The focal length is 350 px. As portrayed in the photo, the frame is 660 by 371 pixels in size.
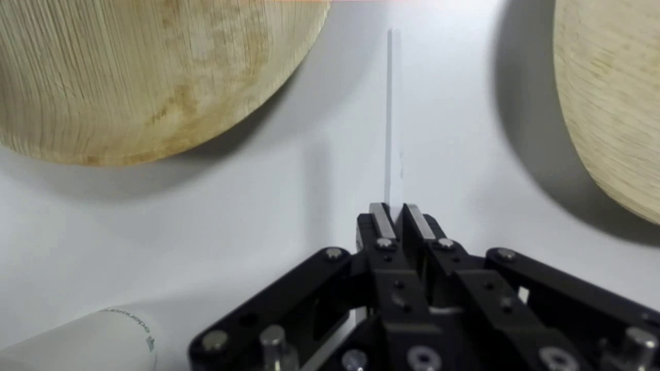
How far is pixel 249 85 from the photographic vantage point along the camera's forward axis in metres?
0.205

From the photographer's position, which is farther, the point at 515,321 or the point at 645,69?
the point at 645,69

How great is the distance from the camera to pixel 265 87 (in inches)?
7.56

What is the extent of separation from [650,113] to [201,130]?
0.278 m

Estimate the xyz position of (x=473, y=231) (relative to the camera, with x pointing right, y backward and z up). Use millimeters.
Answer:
(96, -229, -30)

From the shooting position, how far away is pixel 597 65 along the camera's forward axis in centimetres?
22.2

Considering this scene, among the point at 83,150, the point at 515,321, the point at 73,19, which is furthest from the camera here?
the point at 73,19

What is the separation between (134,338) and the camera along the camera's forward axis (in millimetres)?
201

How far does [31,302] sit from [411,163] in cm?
25.4

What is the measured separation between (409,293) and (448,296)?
2.2 cm

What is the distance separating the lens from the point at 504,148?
22.9 cm

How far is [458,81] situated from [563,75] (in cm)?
5.7

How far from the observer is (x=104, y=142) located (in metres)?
0.198

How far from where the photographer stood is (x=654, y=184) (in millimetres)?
225

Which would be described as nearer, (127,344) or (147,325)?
(127,344)

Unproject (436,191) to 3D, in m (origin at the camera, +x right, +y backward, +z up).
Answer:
(0.073, -0.228, -0.004)

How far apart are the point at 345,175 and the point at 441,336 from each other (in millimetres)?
155

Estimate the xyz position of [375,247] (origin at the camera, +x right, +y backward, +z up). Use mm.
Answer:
(18, -122, -22)

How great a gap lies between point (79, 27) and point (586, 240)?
0.349m

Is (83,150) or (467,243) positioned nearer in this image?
(83,150)

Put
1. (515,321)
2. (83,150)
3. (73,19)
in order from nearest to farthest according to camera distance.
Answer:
(515,321), (83,150), (73,19)

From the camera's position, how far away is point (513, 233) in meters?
0.230

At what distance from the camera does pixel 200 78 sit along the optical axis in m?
0.216
